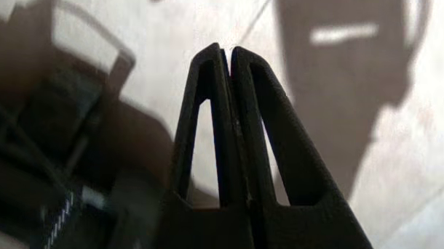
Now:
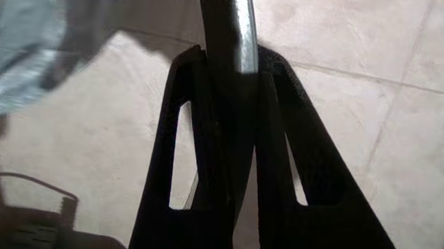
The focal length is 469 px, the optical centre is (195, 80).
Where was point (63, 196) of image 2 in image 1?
[119, 52]
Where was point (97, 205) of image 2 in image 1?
[155, 77]
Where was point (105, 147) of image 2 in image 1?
[188, 8]
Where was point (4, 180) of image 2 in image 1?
[58, 10]
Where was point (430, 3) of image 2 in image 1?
out of view
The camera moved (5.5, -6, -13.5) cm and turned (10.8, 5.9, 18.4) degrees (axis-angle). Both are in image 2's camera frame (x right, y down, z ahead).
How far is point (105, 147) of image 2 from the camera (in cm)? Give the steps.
Match in image 1: (188, 8)
Lens distortion: small
With the camera's turn undone = (188, 8) rotated by (-10.8, -5.9, -18.4) degrees = (132, 109)
Disparity in y = 109 - 147 = -38 px
Pixels from centre = 109 - 80 = 29 px
Depth = (focal length * move down - pixels from centre * move ahead) / disparity = (469 * (-6) - 29 * (-13.5)) / (-38) = (-2814 - (-391.5)) / (-38) = -2422.5 / (-38) = 63.8 cm
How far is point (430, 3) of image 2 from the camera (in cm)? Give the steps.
Match in image 1: out of view, so can't triangulate
Estimated depth: about 58.8 cm
